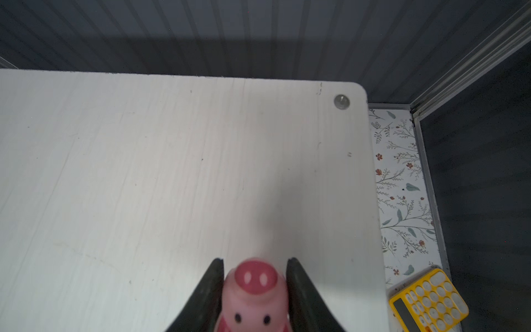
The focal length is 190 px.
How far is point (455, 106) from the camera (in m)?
0.447
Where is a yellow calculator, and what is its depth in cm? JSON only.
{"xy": [428, 306], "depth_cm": 37.3}
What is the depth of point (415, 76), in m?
0.455
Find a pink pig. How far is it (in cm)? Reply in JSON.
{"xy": [255, 287], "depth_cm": 7.6}
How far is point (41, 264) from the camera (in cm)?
12.7
